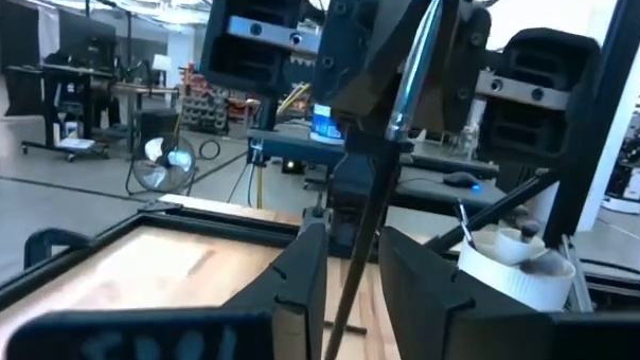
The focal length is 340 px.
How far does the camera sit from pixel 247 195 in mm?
1123

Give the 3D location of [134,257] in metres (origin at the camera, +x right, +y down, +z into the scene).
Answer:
(-0.271, 0.114, 0.502)

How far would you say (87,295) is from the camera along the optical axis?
0.405 metres

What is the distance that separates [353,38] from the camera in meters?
0.150

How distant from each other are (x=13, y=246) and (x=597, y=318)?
259.1cm

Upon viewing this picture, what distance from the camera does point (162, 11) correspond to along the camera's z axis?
446.4cm

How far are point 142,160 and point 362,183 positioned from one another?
121.10 inches

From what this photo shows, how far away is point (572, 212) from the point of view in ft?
1.798

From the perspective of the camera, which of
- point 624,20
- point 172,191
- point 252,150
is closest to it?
point 624,20

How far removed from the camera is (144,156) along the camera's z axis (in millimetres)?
3124

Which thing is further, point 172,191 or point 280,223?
point 172,191

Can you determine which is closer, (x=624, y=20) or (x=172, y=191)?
(x=624, y=20)

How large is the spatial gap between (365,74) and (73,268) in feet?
1.630

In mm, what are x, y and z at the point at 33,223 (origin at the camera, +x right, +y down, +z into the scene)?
(-1826, 280, 2194)

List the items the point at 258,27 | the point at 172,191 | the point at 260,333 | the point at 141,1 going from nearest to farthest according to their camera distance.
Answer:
the point at 260,333
the point at 258,27
the point at 172,191
the point at 141,1

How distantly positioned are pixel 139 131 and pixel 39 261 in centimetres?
342.8

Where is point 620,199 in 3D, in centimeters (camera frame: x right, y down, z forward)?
(387.7, 25.3, 430.7)

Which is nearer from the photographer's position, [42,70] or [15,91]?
[42,70]

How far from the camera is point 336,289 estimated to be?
19.57 inches

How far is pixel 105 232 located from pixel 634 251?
404.0cm

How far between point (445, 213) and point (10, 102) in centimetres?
501.9

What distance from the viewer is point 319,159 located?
90.5 centimetres

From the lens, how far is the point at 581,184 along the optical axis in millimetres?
535
